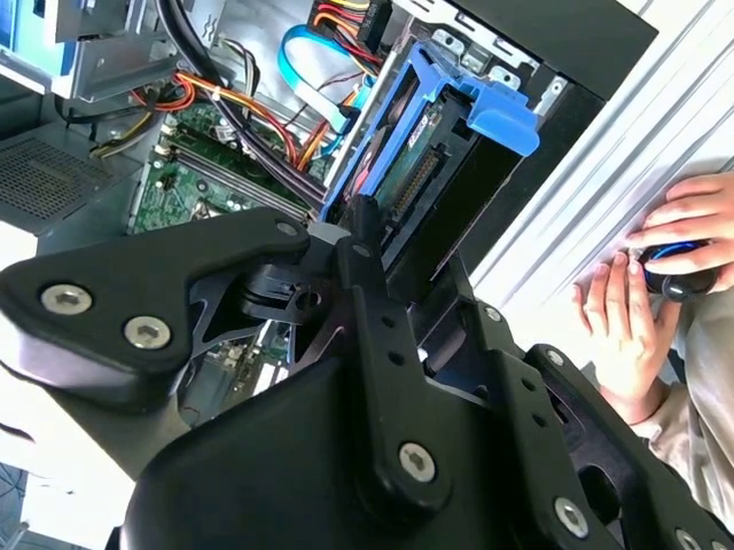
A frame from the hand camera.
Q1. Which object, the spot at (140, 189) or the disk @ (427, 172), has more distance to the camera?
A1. The spot at (140, 189).

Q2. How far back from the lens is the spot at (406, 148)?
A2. 5.6 in.

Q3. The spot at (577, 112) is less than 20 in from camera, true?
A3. Yes.

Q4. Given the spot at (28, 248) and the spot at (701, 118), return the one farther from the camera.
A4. The spot at (701, 118).

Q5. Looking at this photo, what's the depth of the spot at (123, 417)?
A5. 2.6 in.

